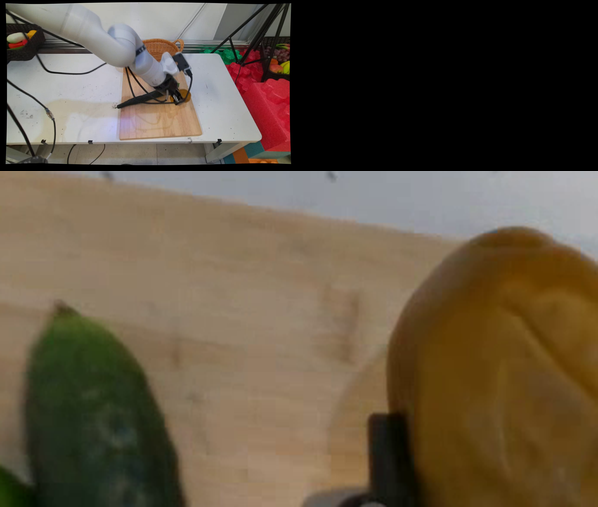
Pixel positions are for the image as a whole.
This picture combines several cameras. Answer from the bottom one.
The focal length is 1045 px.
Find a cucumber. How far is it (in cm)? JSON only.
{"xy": [97, 464], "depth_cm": 26.3}
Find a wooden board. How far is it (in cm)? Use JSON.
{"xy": [210, 290], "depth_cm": 31.9}
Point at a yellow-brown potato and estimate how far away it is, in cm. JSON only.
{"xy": [532, 410], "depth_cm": 15.3}
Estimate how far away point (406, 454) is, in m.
0.160
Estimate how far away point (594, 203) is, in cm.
33.7
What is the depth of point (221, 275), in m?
0.320
